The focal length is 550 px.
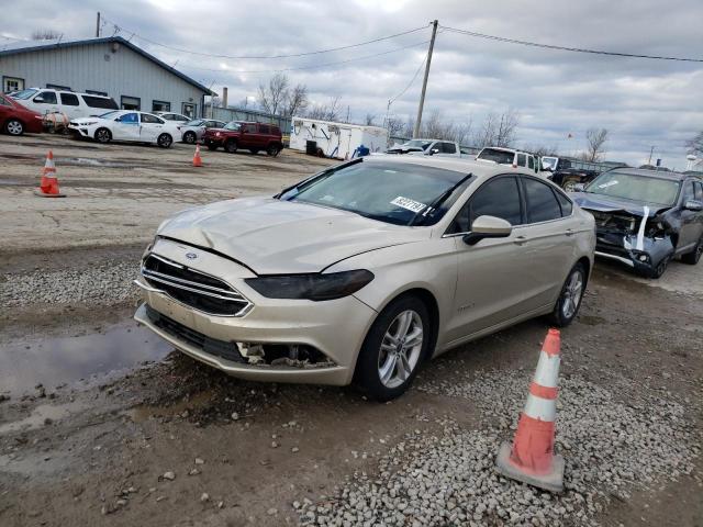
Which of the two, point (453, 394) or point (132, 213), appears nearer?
point (453, 394)

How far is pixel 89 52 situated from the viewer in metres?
34.1

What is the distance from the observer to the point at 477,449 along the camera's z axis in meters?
3.33

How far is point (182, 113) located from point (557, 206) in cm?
3860

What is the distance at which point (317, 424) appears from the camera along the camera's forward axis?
11.1ft

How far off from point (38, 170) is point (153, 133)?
13.3m

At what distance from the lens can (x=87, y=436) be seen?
3014 mm

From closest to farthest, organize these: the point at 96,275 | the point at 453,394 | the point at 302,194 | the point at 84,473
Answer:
1. the point at 84,473
2. the point at 453,394
3. the point at 302,194
4. the point at 96,275

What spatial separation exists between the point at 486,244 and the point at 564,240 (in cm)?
155

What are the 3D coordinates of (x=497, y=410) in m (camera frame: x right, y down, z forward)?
(1.03, 1.03, 3.87)

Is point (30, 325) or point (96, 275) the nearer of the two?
point (30, 325)

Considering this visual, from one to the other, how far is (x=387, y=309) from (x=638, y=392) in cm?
251

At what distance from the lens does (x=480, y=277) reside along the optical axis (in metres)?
4.19

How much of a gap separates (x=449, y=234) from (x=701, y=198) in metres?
9.35

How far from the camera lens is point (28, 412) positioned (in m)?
3.19

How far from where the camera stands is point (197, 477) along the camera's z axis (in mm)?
2789

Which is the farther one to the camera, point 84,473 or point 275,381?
point 275,381

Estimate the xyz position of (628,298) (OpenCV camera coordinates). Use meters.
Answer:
(3.93, 0.49, 7.77)

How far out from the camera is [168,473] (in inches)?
109

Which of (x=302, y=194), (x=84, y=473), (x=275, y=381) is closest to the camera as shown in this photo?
(x=84, y=473)

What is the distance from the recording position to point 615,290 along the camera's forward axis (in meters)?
8.10

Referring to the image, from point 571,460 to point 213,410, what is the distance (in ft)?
7.27

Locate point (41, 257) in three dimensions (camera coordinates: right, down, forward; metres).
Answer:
(-3.49, -0.07, 6.17)
